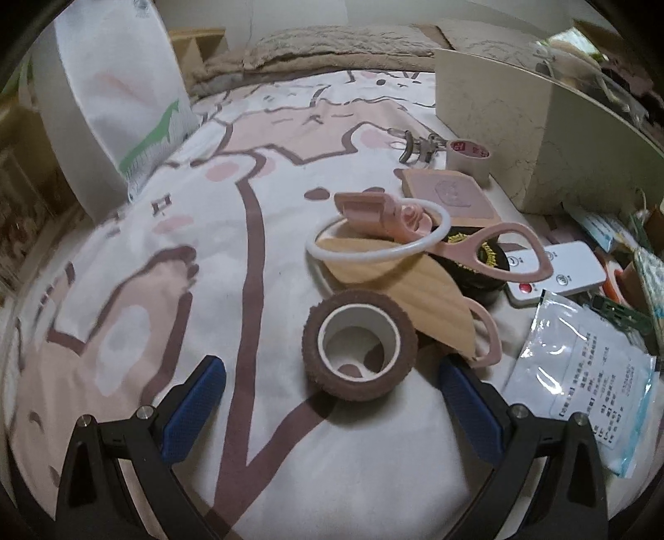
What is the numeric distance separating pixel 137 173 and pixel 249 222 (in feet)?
0.67

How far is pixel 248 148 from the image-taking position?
27.1 centimetres

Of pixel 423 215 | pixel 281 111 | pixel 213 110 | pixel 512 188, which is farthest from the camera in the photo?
pixel 213 110

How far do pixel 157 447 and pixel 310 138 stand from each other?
31.6cm

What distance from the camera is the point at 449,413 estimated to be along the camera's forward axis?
8.5 cm

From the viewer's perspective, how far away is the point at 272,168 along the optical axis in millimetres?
226

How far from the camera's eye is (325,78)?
49.2 centimetres

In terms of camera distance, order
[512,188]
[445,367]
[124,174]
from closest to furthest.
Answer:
[445,367] → [512,188] → [124,174]

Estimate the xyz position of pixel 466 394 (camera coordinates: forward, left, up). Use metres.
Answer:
(0.076, -0.050, -0.040)

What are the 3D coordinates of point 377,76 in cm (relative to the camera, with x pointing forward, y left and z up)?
(47.1, -12.2, 51.8)

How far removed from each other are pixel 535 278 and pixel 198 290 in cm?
17.2

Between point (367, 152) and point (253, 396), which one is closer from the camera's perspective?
point (253, 396)

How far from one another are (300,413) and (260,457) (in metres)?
0.03

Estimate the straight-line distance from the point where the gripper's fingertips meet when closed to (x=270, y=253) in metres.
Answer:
0.07

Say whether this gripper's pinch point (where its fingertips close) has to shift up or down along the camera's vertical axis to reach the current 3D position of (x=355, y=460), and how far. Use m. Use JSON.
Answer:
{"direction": "down", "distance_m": 0.031}

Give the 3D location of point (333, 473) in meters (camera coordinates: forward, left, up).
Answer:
(0.076, -0.001, -0.070)

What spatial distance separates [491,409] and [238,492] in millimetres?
99

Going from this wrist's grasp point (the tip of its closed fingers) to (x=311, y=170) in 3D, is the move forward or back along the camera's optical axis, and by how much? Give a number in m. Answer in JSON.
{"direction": "forward", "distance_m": 0.086}

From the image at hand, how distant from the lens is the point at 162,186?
0.23 m

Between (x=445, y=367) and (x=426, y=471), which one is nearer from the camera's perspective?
(x=426, y=471)

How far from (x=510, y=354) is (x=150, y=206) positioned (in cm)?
31.7

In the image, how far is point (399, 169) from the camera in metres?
0.21

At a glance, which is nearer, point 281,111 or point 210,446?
point 210,446

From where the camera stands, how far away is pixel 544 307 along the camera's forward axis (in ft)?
0.32

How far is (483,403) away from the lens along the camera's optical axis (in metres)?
0.07

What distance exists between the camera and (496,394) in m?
0.07

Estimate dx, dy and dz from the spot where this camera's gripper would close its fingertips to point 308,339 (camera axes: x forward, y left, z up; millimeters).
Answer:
(-46, 7, 16)
